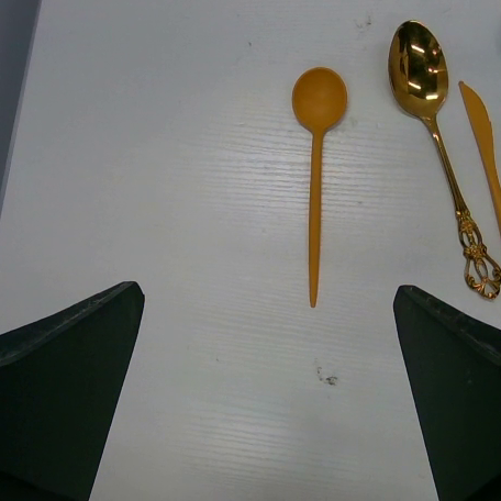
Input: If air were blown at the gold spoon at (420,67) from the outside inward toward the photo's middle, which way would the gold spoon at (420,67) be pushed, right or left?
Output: Left
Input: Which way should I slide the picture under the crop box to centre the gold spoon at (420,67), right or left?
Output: Left
